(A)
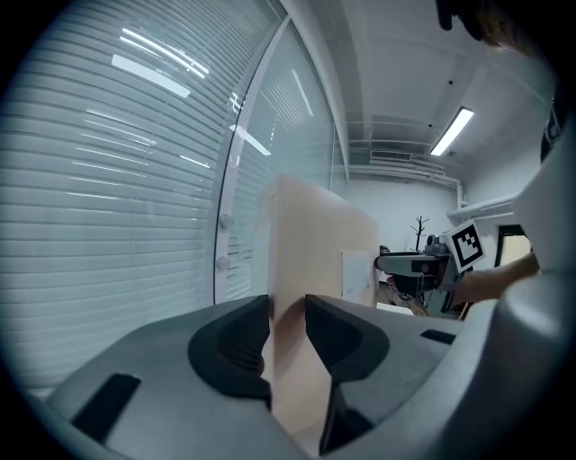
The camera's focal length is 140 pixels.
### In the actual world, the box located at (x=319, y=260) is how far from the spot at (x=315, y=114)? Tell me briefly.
That's roughly 1039 mm.

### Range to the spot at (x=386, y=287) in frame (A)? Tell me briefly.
Close to 2682 mm.

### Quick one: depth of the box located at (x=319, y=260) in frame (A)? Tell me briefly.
It's roughly 122 mm from the lens.

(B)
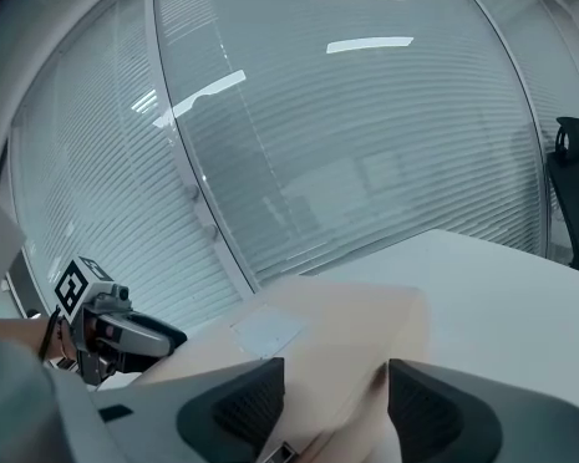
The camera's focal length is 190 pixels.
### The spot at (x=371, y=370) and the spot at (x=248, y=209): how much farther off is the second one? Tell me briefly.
That's about 358 mm.

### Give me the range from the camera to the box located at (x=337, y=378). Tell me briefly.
The camera is 82 mm from the box located at (x=337, y=378).

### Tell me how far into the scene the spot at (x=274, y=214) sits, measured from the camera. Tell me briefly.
Around 435 mm.

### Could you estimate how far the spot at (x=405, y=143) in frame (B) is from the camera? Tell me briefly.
Looks like 387 mm.

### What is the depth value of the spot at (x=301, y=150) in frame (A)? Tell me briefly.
Approximately 630 mm.

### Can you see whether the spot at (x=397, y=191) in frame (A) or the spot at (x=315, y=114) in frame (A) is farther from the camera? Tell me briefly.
The spot at (x=397, y=191) in frame (A) is the more distant one.

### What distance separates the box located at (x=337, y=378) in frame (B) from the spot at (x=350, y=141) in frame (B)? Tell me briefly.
I get 444 mm.

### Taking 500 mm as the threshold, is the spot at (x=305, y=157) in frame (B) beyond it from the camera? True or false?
false

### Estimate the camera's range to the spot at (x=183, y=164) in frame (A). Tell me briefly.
Close to 206 mm.

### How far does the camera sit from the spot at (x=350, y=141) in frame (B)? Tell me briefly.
Maybe 400 mm.

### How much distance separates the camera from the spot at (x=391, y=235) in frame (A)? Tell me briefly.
It's about 3028 mm away.

